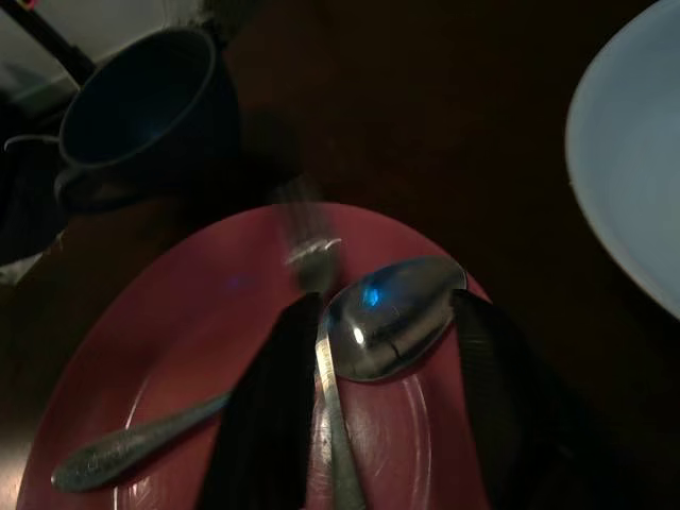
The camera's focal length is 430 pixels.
### Can you tell whether the spoon bowl @ [394, 315] is broader than 20 mm?
yes

### Report the longest visible dimension of the spoon bowl @ [394, 315]. Measure in mm. Leave out the unit.
58

### dist the fork @ [332, 398] to the spoon bowl @ [394, 315]? Measure in mm. Leave out the unit.
39

